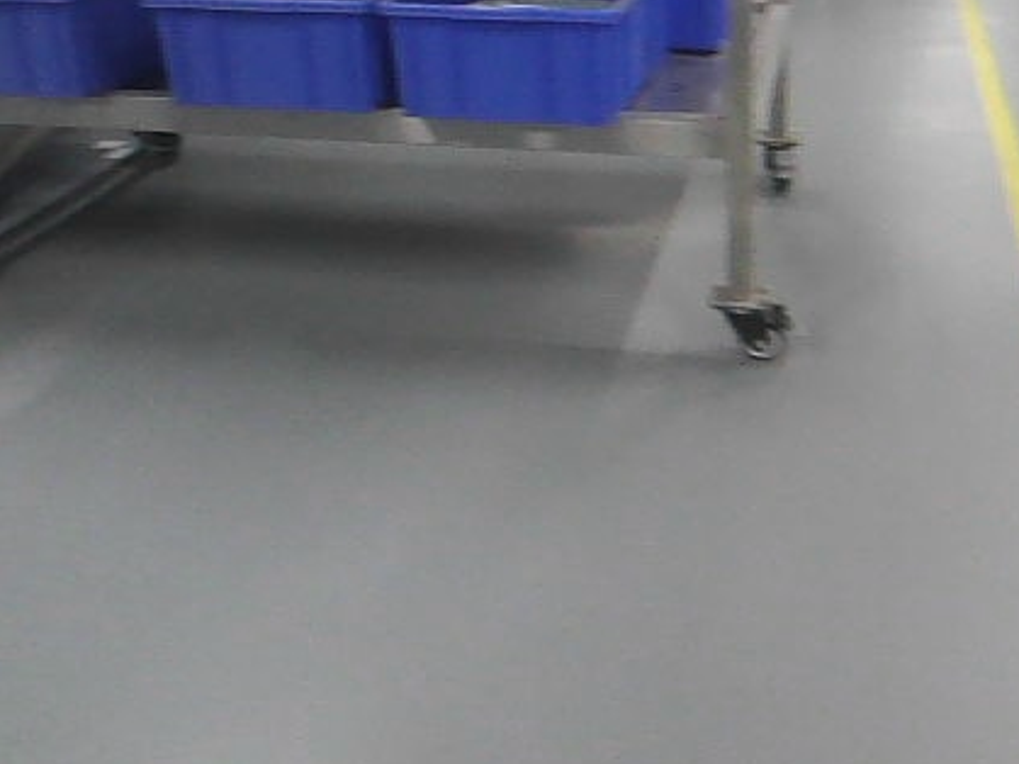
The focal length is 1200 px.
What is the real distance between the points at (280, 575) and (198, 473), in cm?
28.0
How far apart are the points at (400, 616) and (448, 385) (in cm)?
52.1
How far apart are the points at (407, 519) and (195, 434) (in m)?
0.415
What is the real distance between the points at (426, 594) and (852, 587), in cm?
51.0
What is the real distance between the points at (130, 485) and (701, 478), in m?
0.779
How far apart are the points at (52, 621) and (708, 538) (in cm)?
79.4
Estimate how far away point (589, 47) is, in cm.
165.7
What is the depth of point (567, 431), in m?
1.750
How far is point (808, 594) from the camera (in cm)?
141.3
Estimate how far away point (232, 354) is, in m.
1.954
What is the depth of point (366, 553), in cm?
149.5
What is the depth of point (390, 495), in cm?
159.6
